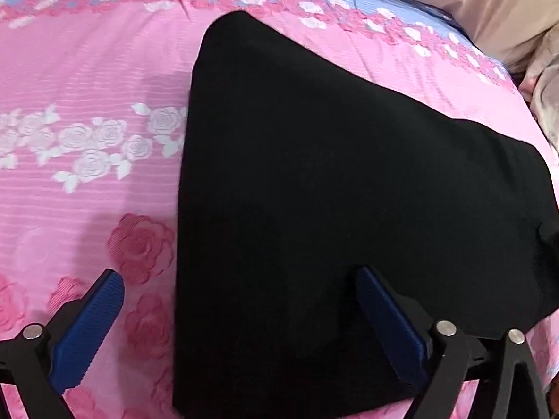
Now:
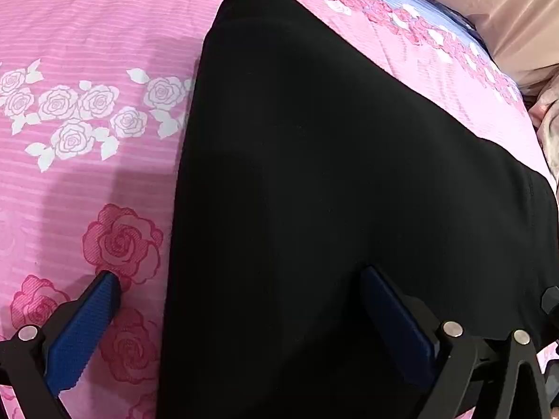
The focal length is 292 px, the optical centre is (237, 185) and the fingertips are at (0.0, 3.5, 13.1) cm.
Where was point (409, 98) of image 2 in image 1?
[383, 99]
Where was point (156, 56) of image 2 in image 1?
[155, 91]
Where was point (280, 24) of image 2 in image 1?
[256, 50]
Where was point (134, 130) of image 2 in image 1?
[143, 153]
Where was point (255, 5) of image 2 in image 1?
[232, 36]
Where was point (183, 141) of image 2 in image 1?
[184, 158]
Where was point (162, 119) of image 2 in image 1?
[164, 142]
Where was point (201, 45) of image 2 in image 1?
[190, 77]
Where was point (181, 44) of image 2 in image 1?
[174, 78]
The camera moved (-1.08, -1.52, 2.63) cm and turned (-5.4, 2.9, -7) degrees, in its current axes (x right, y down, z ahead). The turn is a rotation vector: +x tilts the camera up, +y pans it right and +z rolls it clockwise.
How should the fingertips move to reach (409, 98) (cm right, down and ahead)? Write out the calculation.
Match in image 1: (383, 99)
Lens distortion: too large to triangulate
Estimated depth ~ 14.5 cm
Right of the camera ~ 10.1 cm
Down from the camera ~ -5.1 cm
Offset = (right, down, depth) - fingertips = (10.1, -5.1, 14.5) - (0.0, 3.5, 13.1) = (10.1, -8.6, 1.4) cm
Is that point where the fingertips would close? no
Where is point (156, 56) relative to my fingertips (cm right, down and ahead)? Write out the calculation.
Match in image 1: (155, 91)
Lens distortion: too large to triangulate
Estimated depth ~ 16.7 cm
Right of the camera ~ -5.1 cm
Down from the camera ~ -8.2 cm
Offset = (right, down, depth) - fingertips = (-5.1, -8.2, 16.7) - (0.0, 3.5, 13.1) = (-5.1, -11.7, 3.6) cm
Is that point where the fingertips would close? no
